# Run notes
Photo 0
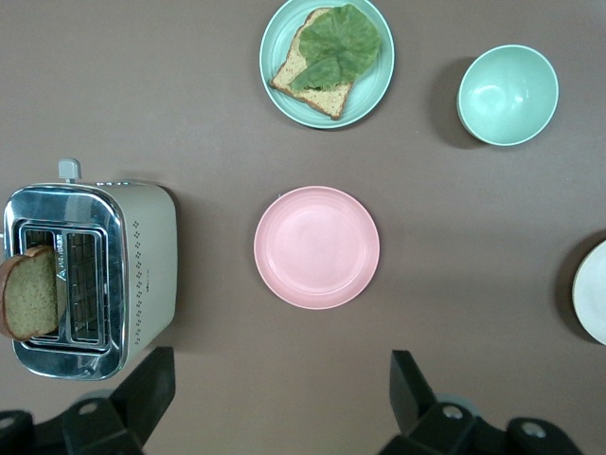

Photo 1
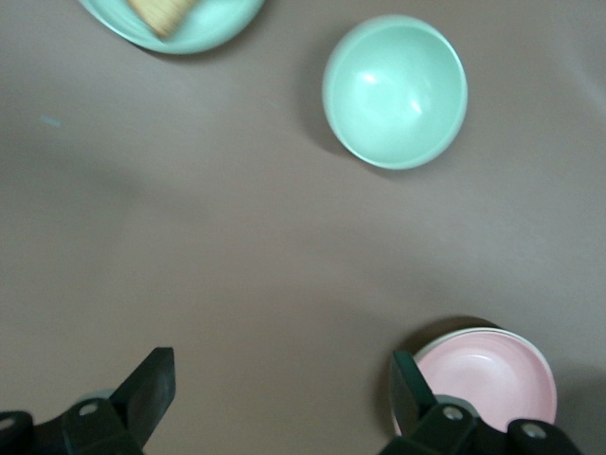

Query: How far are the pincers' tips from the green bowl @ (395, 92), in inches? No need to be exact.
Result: 13 inches
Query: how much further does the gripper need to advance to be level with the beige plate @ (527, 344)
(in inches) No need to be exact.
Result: 10 inches
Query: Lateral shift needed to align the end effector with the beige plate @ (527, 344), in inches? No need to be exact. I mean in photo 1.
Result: 11 inches to the right
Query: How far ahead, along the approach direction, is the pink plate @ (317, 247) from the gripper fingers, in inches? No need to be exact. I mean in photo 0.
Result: 17 inches
